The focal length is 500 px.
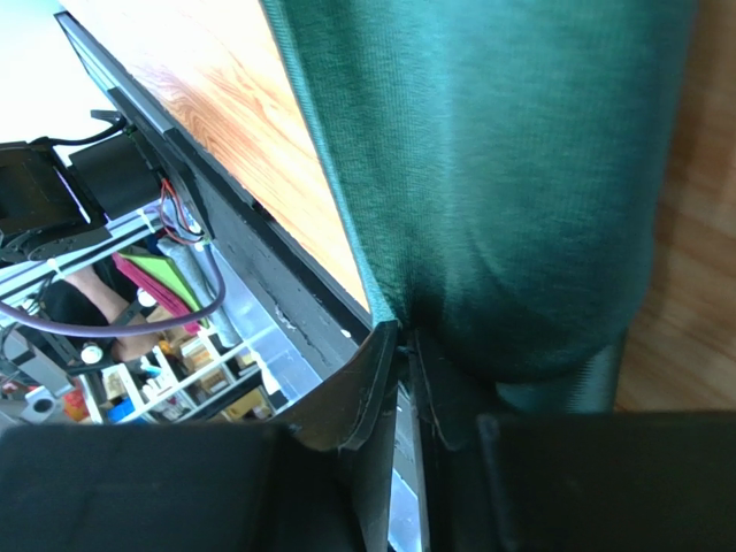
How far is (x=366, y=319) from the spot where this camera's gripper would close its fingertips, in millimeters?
89

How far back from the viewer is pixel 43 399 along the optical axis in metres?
0.863

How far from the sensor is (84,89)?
706 millimetres

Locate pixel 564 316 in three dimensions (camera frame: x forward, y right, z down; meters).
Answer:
(0.082, 0.033, 0.007)

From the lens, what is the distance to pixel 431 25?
0.074 meters

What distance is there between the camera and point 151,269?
866 millimetres

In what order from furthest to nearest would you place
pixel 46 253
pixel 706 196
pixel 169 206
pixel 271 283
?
pixel 169 206 > pixel 46 253 > pixel 271 283 > pixel 706 196

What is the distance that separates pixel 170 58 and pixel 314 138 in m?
0.176

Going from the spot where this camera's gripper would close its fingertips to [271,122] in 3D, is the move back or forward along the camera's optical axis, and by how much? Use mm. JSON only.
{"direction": "forward", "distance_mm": 27}

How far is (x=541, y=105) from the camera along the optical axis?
2.50 inches

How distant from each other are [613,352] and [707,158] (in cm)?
3.9

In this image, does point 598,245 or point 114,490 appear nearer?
point 114,490

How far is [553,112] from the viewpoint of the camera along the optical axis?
0.204ft

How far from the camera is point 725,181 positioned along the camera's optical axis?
53mm

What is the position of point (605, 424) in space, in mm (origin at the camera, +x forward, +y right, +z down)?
(32, 16, 10)

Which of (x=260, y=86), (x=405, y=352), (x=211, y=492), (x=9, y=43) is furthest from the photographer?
(x=9, y=43)

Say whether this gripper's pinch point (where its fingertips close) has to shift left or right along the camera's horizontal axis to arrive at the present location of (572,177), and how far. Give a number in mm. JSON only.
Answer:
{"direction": "right", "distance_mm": 16}

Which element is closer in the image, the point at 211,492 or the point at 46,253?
the point at 211,492

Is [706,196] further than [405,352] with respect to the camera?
No

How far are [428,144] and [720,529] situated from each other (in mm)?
76

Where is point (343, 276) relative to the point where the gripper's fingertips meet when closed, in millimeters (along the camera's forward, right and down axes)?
(58, -21, -16)

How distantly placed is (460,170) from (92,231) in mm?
419

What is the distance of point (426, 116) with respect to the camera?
0.289 feet

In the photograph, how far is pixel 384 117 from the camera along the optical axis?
0.324 feet

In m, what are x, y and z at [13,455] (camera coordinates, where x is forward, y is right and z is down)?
(0.035, -0.023, 0.012)

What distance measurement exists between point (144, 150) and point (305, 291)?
0.246m
